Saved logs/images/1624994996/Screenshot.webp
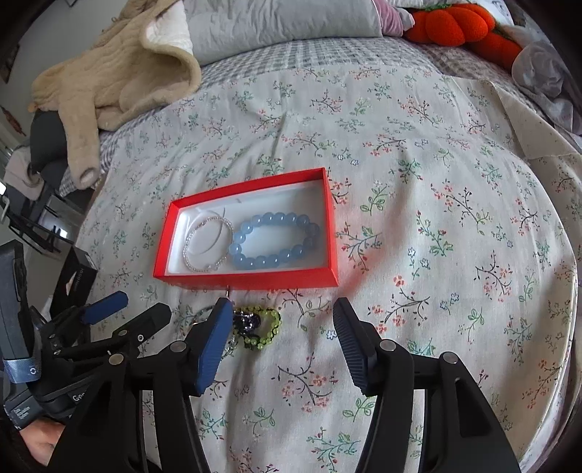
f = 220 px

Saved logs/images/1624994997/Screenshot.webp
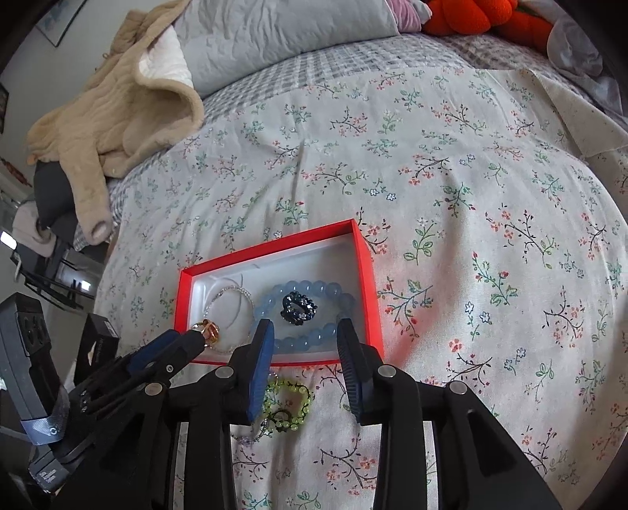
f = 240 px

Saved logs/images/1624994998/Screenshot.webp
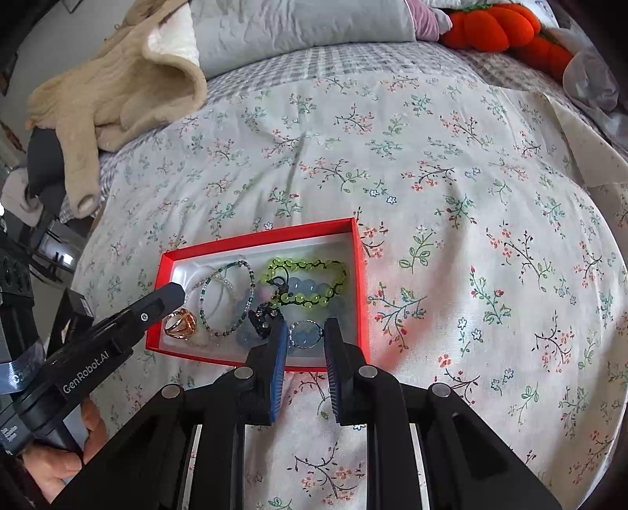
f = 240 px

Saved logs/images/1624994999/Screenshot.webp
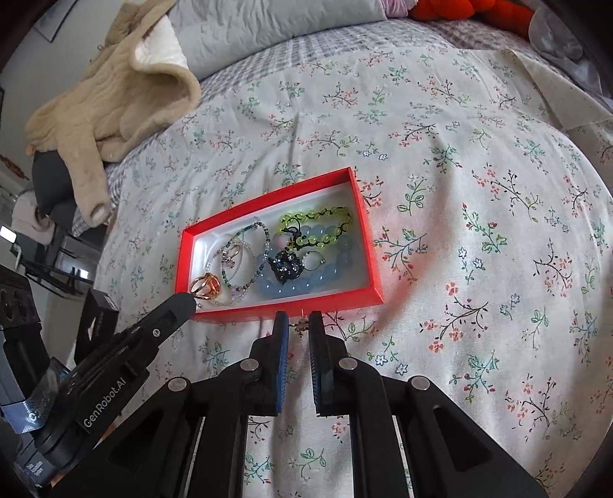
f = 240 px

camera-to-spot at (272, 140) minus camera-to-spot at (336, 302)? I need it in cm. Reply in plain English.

The spot at (272, 140) is farther by 17.4cm.

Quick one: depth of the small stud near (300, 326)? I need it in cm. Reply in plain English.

It's 19.9cm away.

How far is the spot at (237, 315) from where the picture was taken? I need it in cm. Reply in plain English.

Maybe 18.6cm.

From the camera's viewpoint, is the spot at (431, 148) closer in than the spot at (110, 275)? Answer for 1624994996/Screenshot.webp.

yes

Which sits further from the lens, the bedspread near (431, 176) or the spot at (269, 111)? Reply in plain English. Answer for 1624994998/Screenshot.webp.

My answer is the spot at (269, 111).

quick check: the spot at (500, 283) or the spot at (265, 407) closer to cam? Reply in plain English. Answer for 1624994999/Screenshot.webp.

The spot at (265, 407) is in front.

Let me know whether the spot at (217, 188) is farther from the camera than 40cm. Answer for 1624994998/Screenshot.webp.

no

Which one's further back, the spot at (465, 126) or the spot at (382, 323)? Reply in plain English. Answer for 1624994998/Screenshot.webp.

Looks like the spot at (465, 126).

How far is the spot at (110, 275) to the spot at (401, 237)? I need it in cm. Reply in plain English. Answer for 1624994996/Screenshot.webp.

Roughly 42.7cm.

